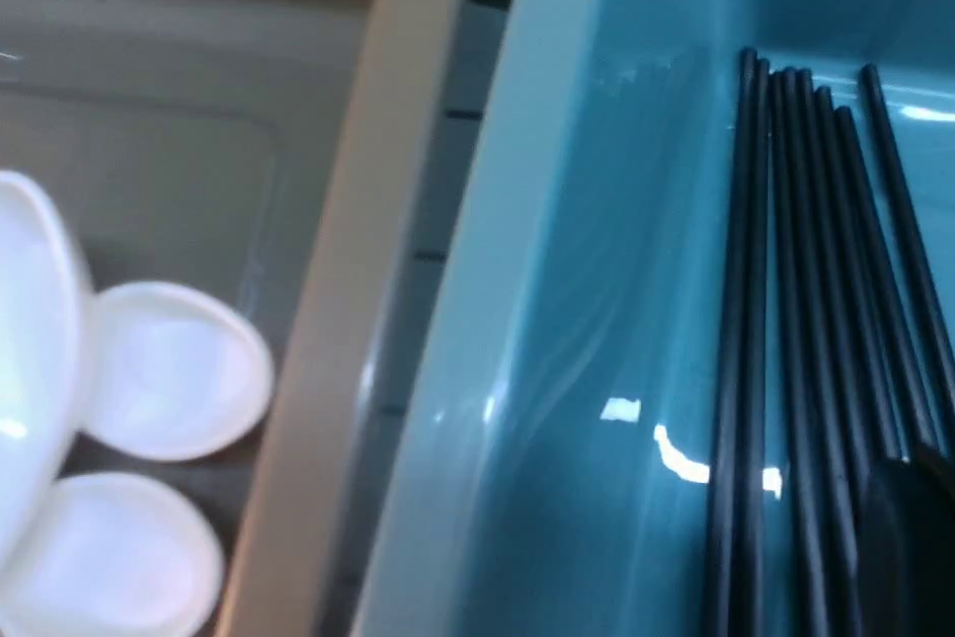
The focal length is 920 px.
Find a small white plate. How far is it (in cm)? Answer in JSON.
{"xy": [110, 574], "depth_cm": 21.0}
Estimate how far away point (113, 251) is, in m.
0.241
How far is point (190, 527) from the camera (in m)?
0.211
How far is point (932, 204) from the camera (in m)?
0.220
